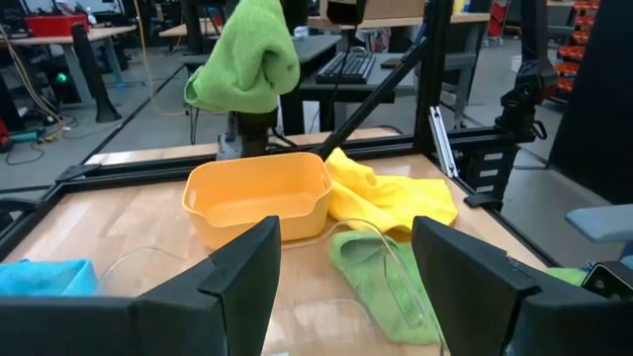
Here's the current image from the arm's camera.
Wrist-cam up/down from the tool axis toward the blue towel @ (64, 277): Down.
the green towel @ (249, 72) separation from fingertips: 19.7cm.
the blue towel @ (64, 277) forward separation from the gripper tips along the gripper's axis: 19.7cm.
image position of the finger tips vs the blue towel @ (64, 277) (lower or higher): Higher.
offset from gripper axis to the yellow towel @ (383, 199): 9.0cm right, then 14.6cm down.
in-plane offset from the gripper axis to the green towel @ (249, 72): 6.7cm left, then 5.0cm up.
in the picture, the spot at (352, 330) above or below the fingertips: Below.
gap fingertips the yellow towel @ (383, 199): 41.1cm.
